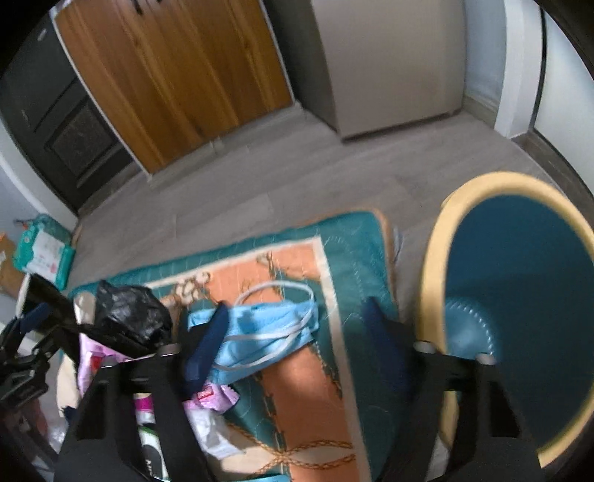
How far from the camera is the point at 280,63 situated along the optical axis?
1.853 ft

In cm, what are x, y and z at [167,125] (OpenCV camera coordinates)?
(-43.1, -39.5, 59.2)

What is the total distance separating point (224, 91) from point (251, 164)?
0.881ft

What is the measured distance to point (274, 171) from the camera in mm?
636

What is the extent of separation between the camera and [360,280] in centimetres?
15.6

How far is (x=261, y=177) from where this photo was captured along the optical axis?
63.6cm

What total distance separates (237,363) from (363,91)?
0.638 metres

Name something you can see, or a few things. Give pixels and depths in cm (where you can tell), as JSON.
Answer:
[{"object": "blue face mask", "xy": [271, 326], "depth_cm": 13.2}, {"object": "blue bin", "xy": [520, 315]}]

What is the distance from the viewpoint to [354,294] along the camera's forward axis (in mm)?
152

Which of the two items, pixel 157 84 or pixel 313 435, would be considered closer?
pixel 313 435

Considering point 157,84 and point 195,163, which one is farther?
point 195,163

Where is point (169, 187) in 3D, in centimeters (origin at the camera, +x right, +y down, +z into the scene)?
(-49.7, -22.4, 76.7)

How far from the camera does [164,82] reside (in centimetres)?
47.0

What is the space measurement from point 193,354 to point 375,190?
522mm

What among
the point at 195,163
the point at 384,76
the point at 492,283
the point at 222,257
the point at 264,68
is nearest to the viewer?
the point at 222,257

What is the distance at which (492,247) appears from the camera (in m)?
0.194

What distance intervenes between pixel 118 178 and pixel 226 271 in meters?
1.403

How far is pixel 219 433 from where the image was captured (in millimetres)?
97
